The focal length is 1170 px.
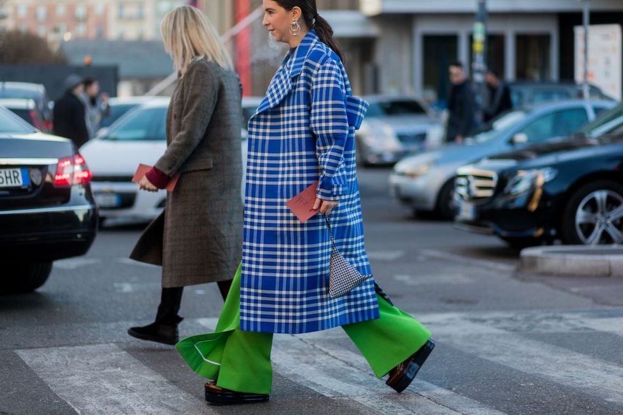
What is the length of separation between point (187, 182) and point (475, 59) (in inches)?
621

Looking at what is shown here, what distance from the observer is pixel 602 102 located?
14.3 metres

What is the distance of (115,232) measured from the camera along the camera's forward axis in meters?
13.2

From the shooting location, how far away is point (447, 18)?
35562 millimetres

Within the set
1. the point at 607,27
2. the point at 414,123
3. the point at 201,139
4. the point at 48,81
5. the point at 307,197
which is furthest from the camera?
the point at 48,81

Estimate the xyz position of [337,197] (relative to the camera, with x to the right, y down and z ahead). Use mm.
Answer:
(111, -40, 4902)

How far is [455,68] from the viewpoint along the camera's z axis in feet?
54.0

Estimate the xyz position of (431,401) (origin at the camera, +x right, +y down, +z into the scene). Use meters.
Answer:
(0.52, 0.85, 5.12)

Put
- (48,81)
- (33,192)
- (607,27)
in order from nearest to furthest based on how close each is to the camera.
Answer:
(33,192), (607,27), (48,81)

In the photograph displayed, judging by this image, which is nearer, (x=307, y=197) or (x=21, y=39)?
(x=307, y=197)

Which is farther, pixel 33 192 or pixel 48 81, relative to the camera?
pixel 48 81

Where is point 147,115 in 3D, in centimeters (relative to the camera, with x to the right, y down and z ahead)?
(-201, -112, 1430)

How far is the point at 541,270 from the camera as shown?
963 centimetres

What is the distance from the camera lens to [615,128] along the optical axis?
1107cm

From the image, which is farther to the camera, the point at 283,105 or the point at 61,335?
the point at 61,335

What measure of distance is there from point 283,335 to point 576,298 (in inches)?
99.7

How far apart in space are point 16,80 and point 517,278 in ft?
86.8

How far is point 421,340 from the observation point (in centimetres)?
514

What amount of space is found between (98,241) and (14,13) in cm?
3146

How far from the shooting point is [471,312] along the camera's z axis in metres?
7.76

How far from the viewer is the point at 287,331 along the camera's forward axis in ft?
16.1

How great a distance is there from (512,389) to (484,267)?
4886 mm

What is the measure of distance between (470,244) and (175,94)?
636 centimetres
